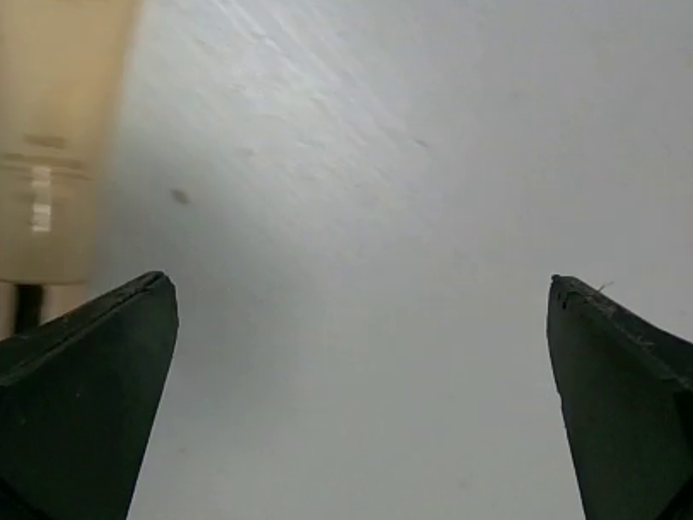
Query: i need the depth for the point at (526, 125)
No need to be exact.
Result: 302 millimeters
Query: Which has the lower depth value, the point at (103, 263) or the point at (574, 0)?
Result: the point at (103, 263)
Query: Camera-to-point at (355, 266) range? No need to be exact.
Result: 288 millimeters
